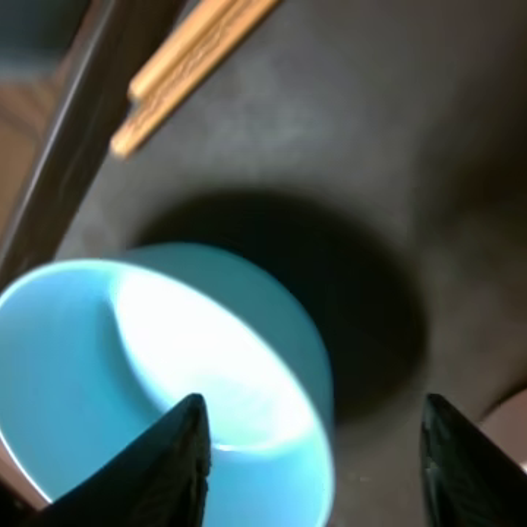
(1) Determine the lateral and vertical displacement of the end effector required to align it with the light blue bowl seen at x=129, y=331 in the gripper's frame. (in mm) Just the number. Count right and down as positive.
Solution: -72, 33
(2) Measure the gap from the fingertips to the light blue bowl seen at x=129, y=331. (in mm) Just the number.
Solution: 119
